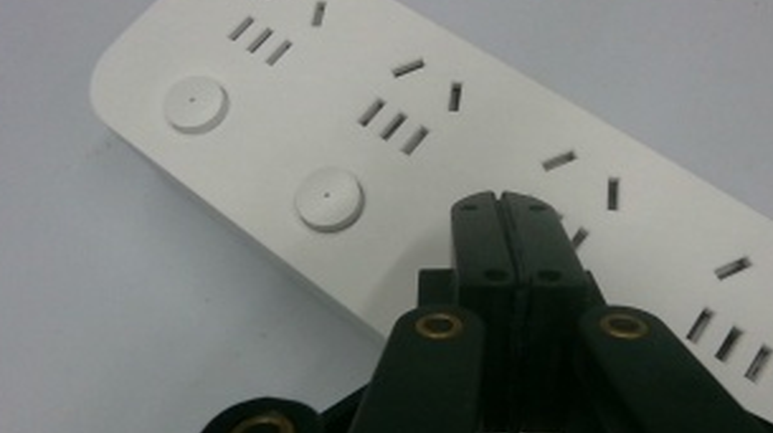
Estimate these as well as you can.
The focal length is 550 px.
[request] In a mirrored copy of this image, which would be further right, the white power strip or the round button located at (196, 102)?
[reply] the round button
[request] If the round button located at (196, 102) were shoved to the left across the picture, would it head toward the edge or the middle?
[reply] the edge
